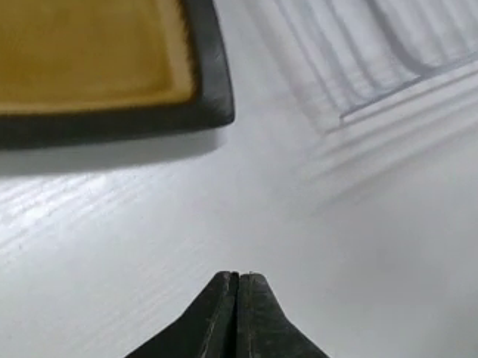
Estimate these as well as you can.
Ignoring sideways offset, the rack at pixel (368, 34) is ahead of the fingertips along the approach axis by 0.35 m.
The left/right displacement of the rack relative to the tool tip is 0.10 m to the right.
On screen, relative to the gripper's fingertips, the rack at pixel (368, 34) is higher.
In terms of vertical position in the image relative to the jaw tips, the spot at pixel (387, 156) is further up.
